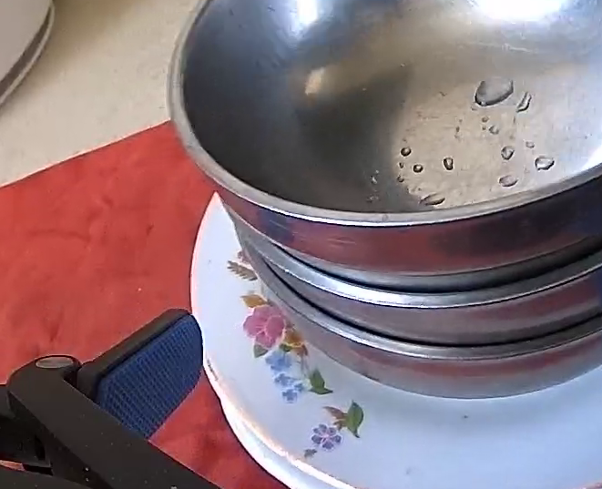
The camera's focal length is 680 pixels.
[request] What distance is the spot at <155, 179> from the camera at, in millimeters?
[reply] Roughly 283 mm
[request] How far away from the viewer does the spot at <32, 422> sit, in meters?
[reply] Roughly 0.086 m
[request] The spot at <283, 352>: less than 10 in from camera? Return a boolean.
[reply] True
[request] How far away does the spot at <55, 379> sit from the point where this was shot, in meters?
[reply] Roughly 0.095 m
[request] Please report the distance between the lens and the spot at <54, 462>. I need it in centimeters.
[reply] Roughly 8.5 cm
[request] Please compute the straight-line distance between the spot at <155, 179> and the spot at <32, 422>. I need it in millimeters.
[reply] Roughly 205 mm
